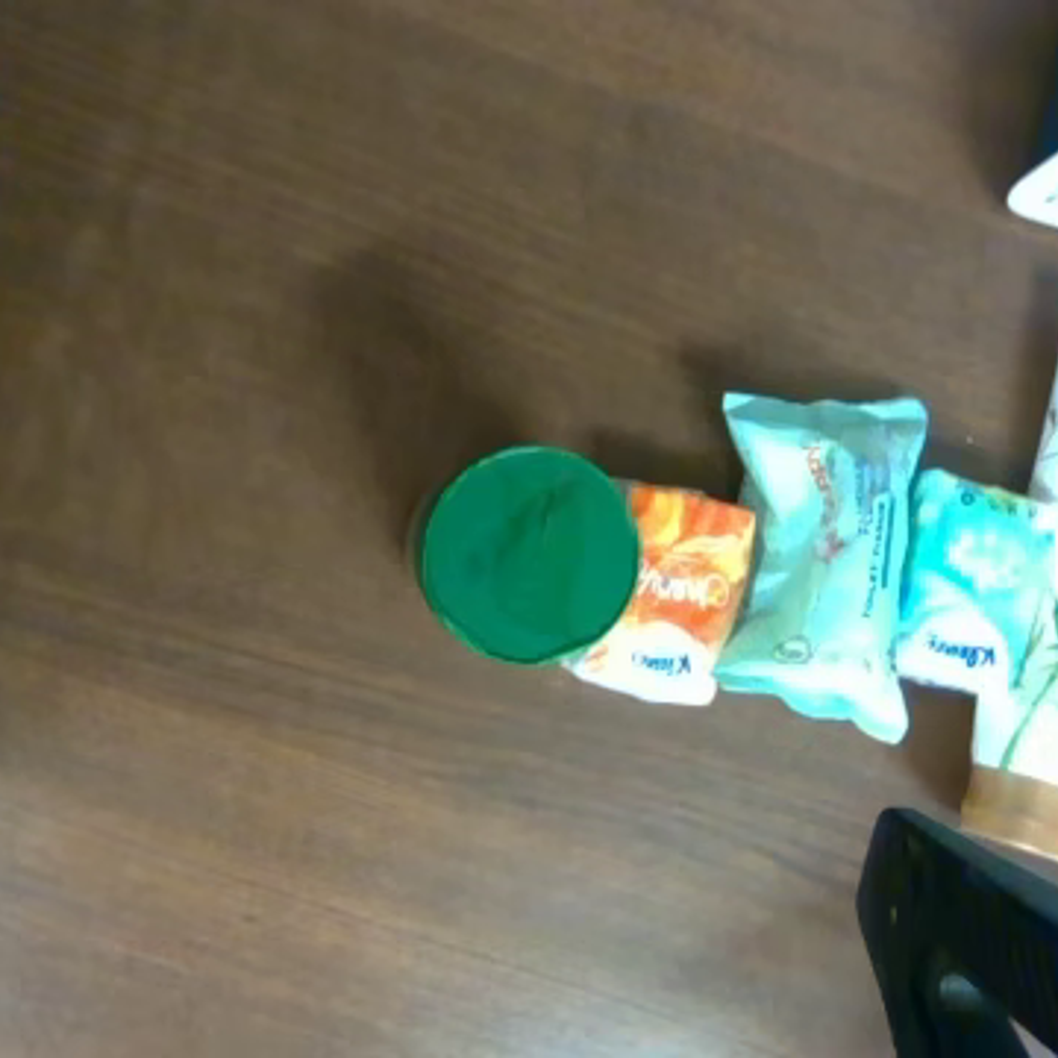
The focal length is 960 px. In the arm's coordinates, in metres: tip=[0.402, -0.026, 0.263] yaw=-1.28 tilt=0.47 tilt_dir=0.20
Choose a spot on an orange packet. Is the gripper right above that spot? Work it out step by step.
Orange packet: pixel (648, 662)
Spot straight below the gripper: (366, 626)
Gap right in the image ≈ 0.100 m
Gap up in the image ≈ -0.010 m
Image right, in the arm's axes = (cos(yaw), sin(yaw)) = (cos(-1.28), sin(-1.28)) = (0.287, -0.958)
Image up, in the arm's axes = (-sin(yaw), cos(yaw)) = (0.958, 0.287)
Move = gap right * image right + gap up * image up = 0.100 * (0.287, -0.958) + (-0.010) * (0.958, 0.287) = (0.019, -0.099) m
Target = tip + move = (0.402, -0.026) + (0.019, -0.099) = (0.421, -0.125) m
Distance to move = sqrt(0.019^2 + (-0.099)^2) = 0.101 m
Lined up (within 0.02 m)? 0.101 >= 0.02, so no
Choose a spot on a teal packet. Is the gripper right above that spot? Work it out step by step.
Teal packet: pixel (830, 454)
Spot straight below the gripper: (366, 626)
Gap right in the image ≈ 0.163 m
Gap up in the image ≈ 0.065 m
Image right, in the arm's axes = (cos(yaw), sin(yaw)) = (cos(-1.28), sin(-1.28)) = (0.287, -0.958)
Image up, in the arm's axes = (-sin(yaw), cos(yaw)) = (0.958, 0.287)
Move = gap right * image right + gap up * image up = 0.163 * (0.287, -0.958) + 0.065 * (0.958, 0.287) = (0.109, -0.137) m
Target = tip + move = (0.402, -0.026) + (0.109, -0.137) = (0.511, -0.163) m
Distance to move = sqrt(0.109^2 + (-0.137)^2) = 0.175 m
Lined up (within 0.02 m)? 0.175 >= 0.02, so no
